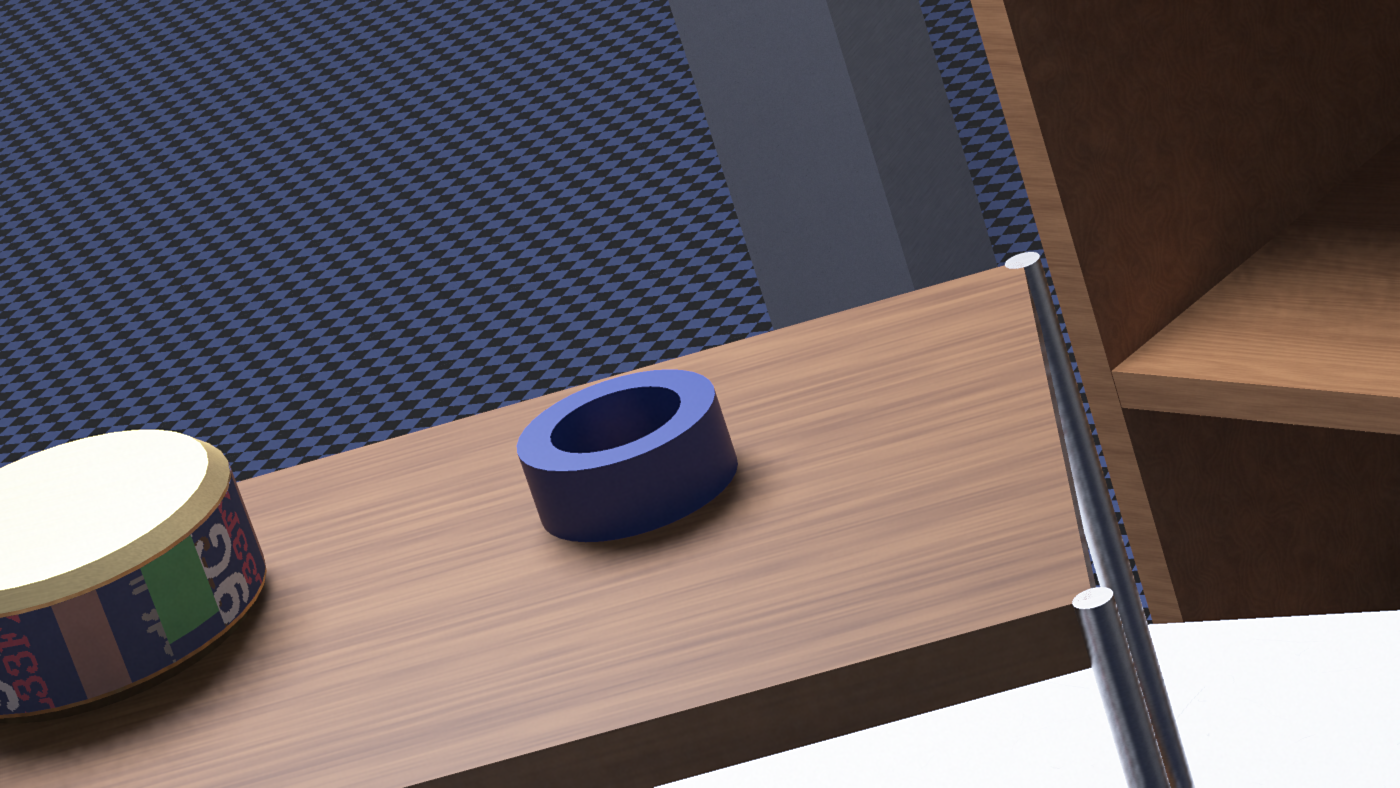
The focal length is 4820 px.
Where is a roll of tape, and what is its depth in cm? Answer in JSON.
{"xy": [627, 455], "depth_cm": 110.6}
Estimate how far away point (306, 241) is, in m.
4.78
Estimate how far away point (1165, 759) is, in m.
1.24
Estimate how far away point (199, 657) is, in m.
1.12
